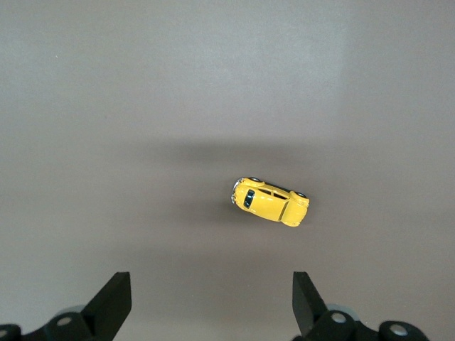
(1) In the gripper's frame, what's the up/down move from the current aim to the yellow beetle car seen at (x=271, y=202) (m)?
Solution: up: 0.006
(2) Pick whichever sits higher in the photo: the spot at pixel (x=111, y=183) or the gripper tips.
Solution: the spot at pixel (x=111, y=183)
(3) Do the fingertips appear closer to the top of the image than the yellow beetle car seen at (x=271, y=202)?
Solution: no
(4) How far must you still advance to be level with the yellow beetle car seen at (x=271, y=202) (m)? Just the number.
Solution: 0.205
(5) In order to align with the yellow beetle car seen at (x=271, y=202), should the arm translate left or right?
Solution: right
